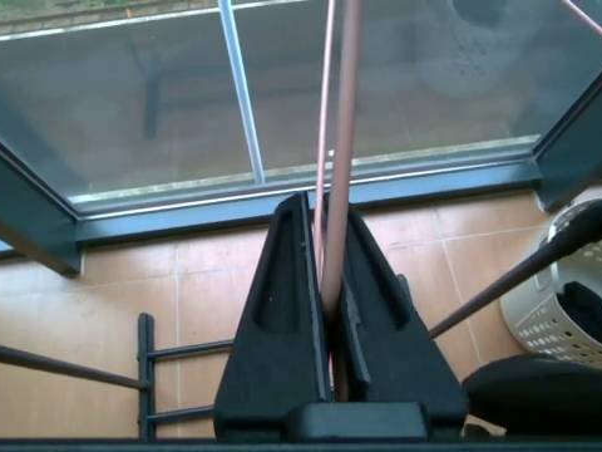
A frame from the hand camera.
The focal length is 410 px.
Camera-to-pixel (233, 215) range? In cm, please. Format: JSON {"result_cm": 128.6}
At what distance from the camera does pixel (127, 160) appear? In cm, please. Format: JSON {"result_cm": 110.0}
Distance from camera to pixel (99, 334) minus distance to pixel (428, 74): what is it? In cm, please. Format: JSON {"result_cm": 20.2}
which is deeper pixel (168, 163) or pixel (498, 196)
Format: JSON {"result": "pixel (498, 196)"}
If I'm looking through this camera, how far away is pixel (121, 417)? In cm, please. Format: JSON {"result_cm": 107.1}
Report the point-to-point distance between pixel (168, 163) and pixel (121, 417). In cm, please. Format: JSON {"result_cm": 70.2}
